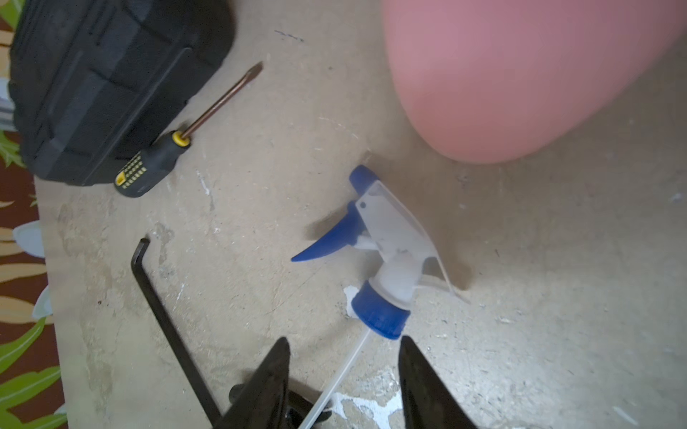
Looking at this image, which object is farther from the gripper's fingertips: the thin dip tube @ (345, 368) or the blue collar @ (379, 315)? the thin dip tube
As the picture shows it, must the nozzle @ (386, 241) be moved right or left so that it lines up with the unmoving gripper? left
Measured from the thin dip tube @ (345, 368), is the nozzle @ (386, 241) up or down in the camera frame? up
Would the gripper fingertips overshoot the nozzle @ (386, 241) given a forward move of 1 in? no
